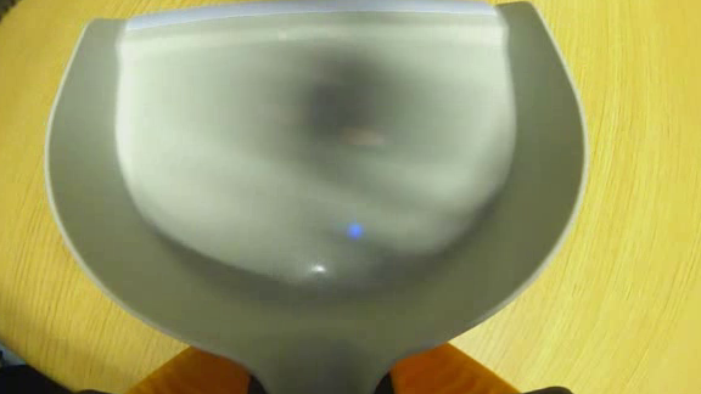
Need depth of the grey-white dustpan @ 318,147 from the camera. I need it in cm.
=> 16.4 centimetres
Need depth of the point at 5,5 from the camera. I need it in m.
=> 0.152 metres
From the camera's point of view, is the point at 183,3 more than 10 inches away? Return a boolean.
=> False
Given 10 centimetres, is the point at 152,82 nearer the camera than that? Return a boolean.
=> False
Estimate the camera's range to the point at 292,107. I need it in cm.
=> 16.2 centimetres
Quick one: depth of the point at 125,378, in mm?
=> 153 millimetres
